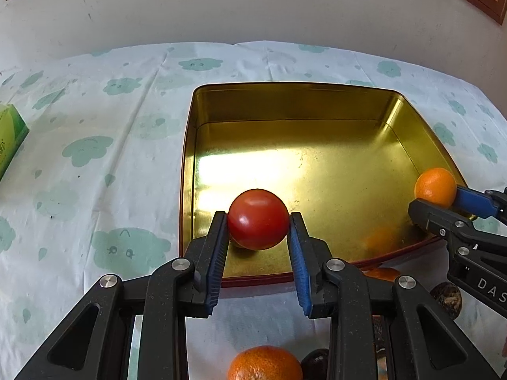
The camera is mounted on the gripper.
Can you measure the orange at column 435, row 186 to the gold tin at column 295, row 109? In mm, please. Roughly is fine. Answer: 159
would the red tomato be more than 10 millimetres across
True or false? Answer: True.
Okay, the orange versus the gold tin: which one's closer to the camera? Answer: orange
